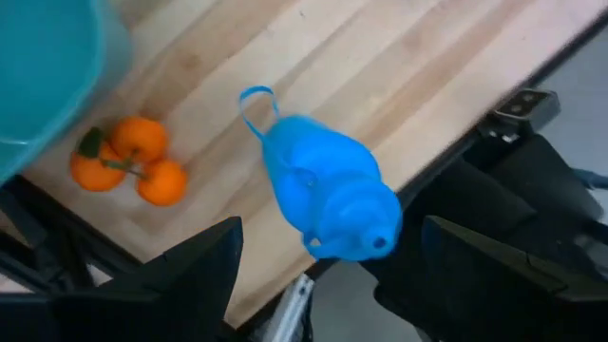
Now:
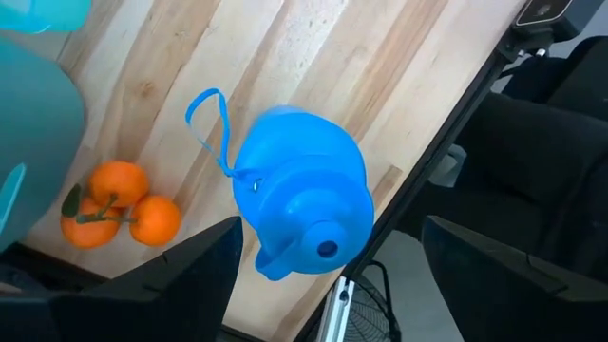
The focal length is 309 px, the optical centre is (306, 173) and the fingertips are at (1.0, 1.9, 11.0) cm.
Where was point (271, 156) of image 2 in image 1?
[316, 162]
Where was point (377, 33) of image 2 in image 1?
[396, 82]
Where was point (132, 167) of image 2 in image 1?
[158, 128]
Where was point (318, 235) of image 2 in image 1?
[374, 233]
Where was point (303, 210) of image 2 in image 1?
[358, 212]
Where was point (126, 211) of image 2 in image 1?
[136, 164]
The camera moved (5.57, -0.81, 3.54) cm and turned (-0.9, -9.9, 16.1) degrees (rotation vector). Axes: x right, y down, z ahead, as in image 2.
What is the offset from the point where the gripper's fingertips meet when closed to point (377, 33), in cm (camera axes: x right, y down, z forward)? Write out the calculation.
In image 1: (396, 82)
Lens distortion: small
Without the rotation = (396, 82) rotated by (0.9, 9.9, -16.1) degrees = (425, 40)
Shift in x = 425 − 377 = 48 px
Pixels from centre = 425 − 306 = 119 px
Depth = (focal length × move right − pixels from centre × move ahead) / shift = (309 × 5.57 − 119 × 3.54) / 48 = (1721.13 − 421.26) / 48 = 1299.87 / 48 = 27.1 cm
Right of the camera = (x − centre x) × depth / focal length = (377 − 306) × 27.1 / 309 = 6.2 cm
Down from the camera = (y − centre y) × depth / focal length = (33 − 173) × 27.1 / 309 = -12.3 cm
Offset = (right, down, depth) − fingertips = (6.2, -12.3, 27.1) − (1.0, 1.9, 11.0) = (5.2, -14.2, 16.1) cm
Between the fingers? no
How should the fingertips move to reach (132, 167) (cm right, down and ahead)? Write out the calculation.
In image 1: (158, 128)
Lens distortion: small
Without the rotation = (158, 128) rotated by (0.9, 9.9, -16.1) degrees = (212, 159)
Shift in x = 212 − 132 = 80 px
Pixels from centre = 212 − 306 = -94 px
Depth = (focal length × move right − pixels from centre × move ahead) / shift = (309 × 5.57 − (-94) × 3.54) / 80 = (1721.13 − (-332.76)) / 80 = 2053.89 / 80 = 25.7 cm
Right of the camera ≈ -14.7 cm
Down from the camera ≈ -0.5 cm
Offset = (right, down, depth) − fingertips = (-14.7, -0.5, 25.7) − (1.0, 1.9, 11.0) = (-15.7, -2.4, 14.7) cm
Between the fingers? no
